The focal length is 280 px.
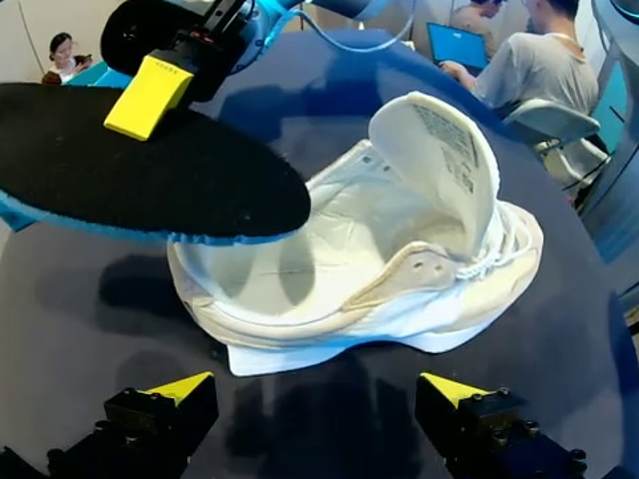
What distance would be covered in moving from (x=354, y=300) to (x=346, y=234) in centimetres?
8.0

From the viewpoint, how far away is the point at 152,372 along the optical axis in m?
0.184

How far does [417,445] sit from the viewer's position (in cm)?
15.3

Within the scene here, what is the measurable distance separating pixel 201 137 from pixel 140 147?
2.8 cm

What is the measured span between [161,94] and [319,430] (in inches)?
8.56

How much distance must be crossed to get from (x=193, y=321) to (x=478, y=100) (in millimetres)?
603

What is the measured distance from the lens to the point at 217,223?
8.5cm

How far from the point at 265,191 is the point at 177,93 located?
6.4 centimetres

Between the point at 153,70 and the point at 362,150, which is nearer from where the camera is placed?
the point at 153,70

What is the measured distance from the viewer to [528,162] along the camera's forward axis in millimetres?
340

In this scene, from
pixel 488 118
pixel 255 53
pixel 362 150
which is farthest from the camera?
pixel 488 118

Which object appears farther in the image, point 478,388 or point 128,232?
point 478,388

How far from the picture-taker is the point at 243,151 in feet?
0.376

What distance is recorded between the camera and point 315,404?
17.5 centimetres

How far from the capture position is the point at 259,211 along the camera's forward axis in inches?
3.93

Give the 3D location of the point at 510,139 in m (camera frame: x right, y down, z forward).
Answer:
(0.318, -0.178, 0.372)

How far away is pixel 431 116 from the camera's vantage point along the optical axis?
10.6cm

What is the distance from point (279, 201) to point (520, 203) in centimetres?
32.3

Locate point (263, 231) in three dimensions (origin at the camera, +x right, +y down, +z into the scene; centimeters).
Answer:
(-1.9, -0.3, 9.6)

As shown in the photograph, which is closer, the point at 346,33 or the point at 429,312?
the point at 429,312

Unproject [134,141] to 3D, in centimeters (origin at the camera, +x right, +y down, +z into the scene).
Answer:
(-7.0, -4.0, 8.6)

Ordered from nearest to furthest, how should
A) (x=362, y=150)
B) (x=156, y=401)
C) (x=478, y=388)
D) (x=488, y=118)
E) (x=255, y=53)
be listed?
(x=156, y=401), (x=362, y=150), (x=478, y=388), (x=255, y=53), (x=488, y=118)

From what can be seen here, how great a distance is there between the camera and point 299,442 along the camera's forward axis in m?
0.158
